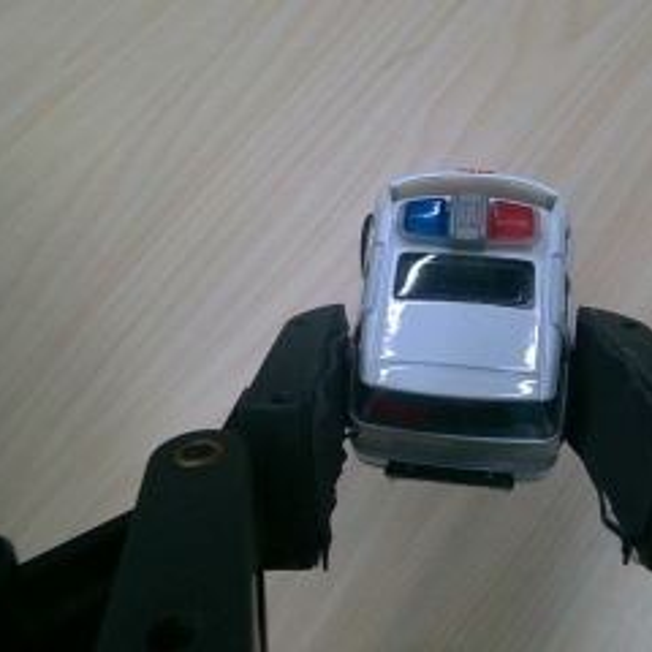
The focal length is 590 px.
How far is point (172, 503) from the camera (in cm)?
6.2
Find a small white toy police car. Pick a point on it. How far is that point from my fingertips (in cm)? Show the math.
Where the fingertips would meet: at (466, 359), depth ≈ 11.2 cm
Small white toy police car: at (463, 338), depth ≈ 9.4 cm
Forward = object depth - fingertip depth = 9.4 - 11.2 = -1.8 cm
Right of the fingertips ≈ -0.2 cm
Down from the fingertips ≈ -0.5 cm
Total distance = √(forward² + right² + down²) = √((-1.8)² + (-0.2)² + (-0.5)²) = 1.9 cm
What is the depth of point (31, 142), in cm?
24.7
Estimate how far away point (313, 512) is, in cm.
7.8
